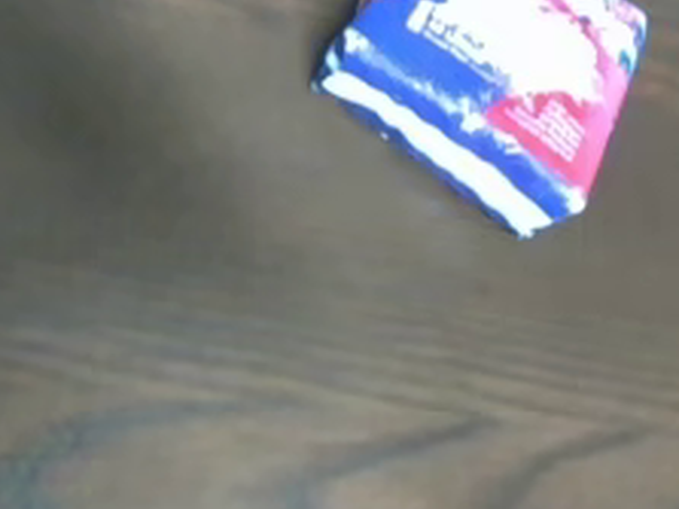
Which one is farther, camera-wise: the surface at 65,473 or the surface at 430,245?
The surface at 430,245
i need the depth for the surface at 400,355
0.452 m
If I'm looking through this camera, how far away is the surface at 394,483?
0.435 m
How much distance separates the camera from the surface at 455,50?
0.457 m
